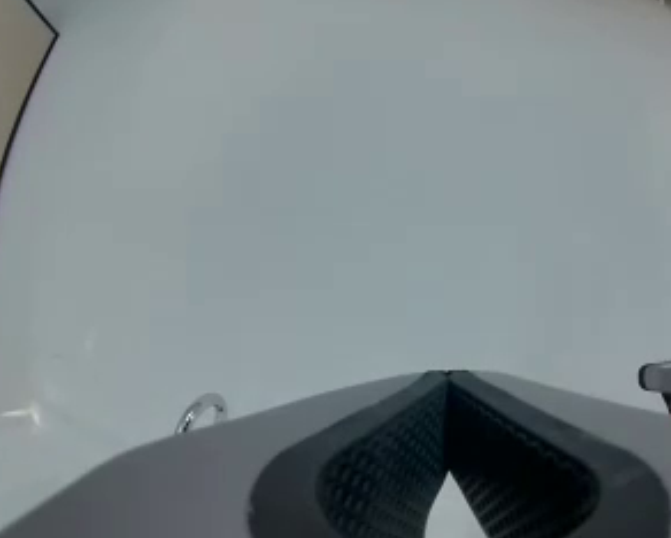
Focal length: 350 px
Looking at this photo, what's the depth of the spot at x=394, y=228 in cm?
Approx. 76.6 cm.
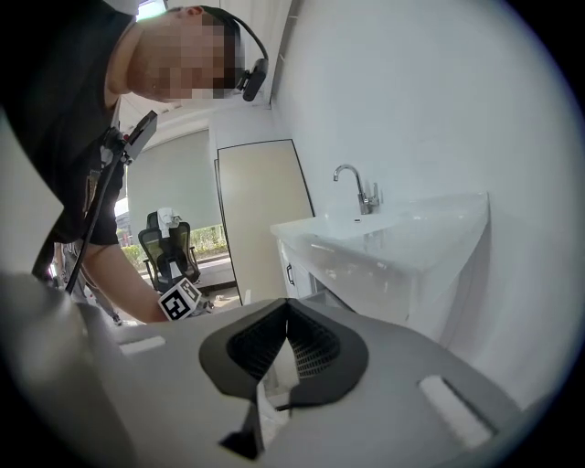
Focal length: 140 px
Looking at this photo, what's the depth of the spot at x=395, y=142 in cm?
Approx. 43.0 cm.
